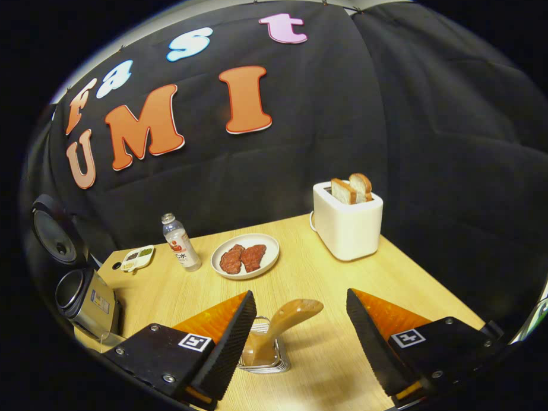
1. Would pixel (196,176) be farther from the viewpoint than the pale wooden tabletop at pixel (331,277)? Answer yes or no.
Yes
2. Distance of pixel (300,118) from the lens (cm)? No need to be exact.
Estimated at 62cm.
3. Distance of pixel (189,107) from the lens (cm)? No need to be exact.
It's 55cm away.
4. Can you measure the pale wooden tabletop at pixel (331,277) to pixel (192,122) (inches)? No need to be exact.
My estimate is 28in.
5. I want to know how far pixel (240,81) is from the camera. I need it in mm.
Pixel (240,81) sits about 532mm away.
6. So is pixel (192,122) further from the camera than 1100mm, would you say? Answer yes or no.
No
